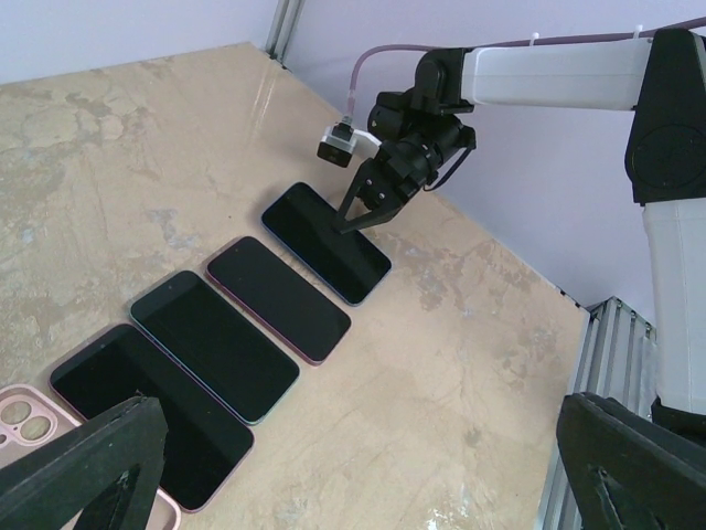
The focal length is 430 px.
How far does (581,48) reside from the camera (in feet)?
1.24

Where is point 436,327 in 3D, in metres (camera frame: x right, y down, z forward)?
(0.095, 0.071, 0.504)

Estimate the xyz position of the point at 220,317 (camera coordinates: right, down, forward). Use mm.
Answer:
(-121, 46, 387)

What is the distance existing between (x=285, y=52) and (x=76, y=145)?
17.71 inches

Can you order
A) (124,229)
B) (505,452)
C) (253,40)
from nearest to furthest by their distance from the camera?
(124,229) → (505,452) → (253,40)

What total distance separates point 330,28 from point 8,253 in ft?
1.93

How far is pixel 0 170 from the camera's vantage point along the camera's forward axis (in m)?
0.39

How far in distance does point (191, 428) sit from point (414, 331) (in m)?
0.26

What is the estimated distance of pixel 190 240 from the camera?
1.429 feet

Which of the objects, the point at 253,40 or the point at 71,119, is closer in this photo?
the point at 71,119

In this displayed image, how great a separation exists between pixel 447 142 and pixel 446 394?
0.29 meters

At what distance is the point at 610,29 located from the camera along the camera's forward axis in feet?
1.76

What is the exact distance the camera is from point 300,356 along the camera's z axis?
15.96 inches

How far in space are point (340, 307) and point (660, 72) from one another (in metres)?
0.34

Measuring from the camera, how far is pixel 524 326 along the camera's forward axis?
0.57 m

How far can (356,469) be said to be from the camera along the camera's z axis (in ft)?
1.20

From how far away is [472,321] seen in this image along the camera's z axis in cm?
53.6

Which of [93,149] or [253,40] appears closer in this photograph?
[93,149]

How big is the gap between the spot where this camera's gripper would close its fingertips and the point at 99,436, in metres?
0.05

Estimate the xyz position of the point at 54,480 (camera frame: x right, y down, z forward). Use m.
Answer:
(-0.045, 0.032, 0.063)

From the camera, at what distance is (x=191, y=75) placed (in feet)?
1.98

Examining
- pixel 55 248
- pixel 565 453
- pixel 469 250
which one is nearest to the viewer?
pixel 565 453

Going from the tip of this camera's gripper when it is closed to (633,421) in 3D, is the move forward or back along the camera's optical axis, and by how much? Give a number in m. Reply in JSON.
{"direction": "back", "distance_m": 0.021}

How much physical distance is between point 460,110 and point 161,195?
0.35m

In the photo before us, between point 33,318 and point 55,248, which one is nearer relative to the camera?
point 33,318

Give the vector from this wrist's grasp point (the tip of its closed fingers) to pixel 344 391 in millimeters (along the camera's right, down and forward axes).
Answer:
(-11, 83, 309)

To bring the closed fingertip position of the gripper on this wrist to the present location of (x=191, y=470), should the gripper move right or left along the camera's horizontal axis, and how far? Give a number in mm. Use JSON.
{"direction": "left", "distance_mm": 118}
